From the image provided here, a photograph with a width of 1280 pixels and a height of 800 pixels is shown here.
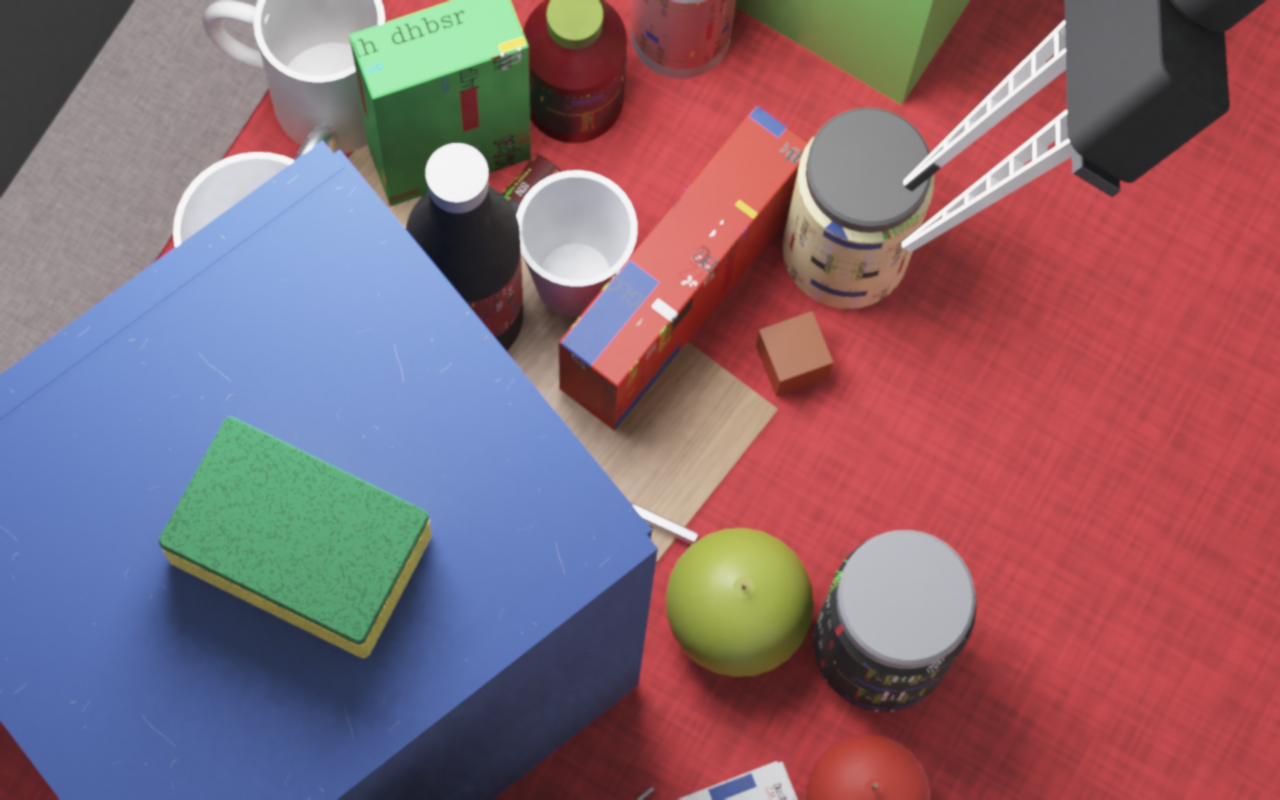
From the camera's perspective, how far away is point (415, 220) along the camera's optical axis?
5.041 ft

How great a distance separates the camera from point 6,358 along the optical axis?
229.9 centimetres

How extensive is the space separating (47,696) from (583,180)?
0.47m

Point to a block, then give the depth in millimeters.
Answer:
(794, 354), 1653 millimeters

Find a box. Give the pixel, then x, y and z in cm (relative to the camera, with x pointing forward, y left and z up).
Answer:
(681,269), at (160.0, -2.2, 7.0)

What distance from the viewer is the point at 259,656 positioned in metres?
1.29

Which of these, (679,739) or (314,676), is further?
(679,739)

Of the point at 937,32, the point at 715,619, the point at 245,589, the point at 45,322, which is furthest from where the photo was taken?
the point at 45,322

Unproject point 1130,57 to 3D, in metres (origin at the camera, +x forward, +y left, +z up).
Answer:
(1.215, -0.200, 0.139)

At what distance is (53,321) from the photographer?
2.31 m

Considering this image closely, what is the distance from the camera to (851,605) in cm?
151.6

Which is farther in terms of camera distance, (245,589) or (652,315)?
(652,315)

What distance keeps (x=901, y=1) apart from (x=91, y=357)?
1.683ft

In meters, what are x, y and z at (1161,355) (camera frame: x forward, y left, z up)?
(1.692, -0.295, 0.025)

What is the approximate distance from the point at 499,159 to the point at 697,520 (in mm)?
234

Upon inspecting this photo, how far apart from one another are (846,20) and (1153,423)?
0.934 feet

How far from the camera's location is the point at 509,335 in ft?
5.44

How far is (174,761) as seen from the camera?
1282mm

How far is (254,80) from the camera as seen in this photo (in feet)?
7.76
